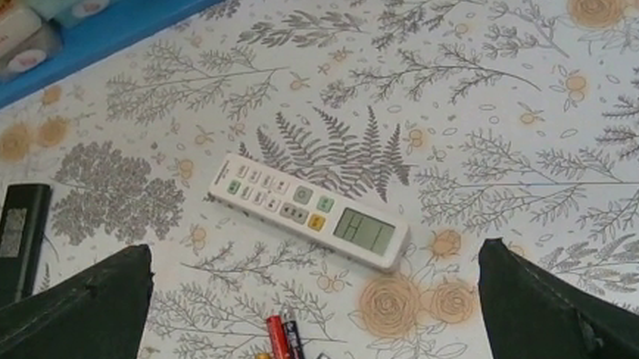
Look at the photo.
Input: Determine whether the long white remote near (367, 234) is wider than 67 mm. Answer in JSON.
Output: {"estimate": false}
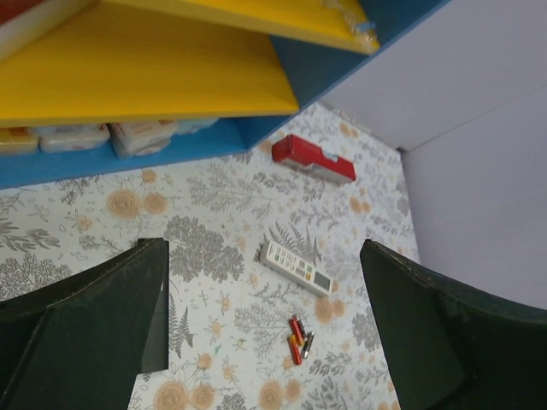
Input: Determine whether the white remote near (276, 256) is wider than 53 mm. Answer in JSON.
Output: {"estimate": false}
